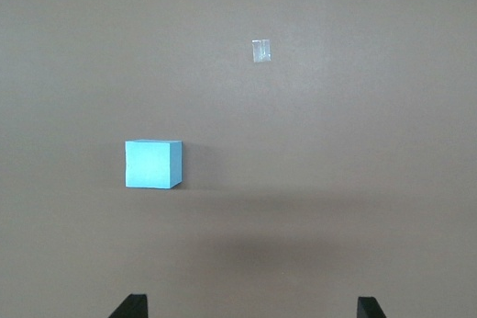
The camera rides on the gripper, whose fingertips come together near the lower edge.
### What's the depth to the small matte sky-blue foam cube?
Roughly 0.47m.

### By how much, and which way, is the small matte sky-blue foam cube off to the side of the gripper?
Left: 0.15m.

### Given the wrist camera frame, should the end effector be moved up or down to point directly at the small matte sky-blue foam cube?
Up.

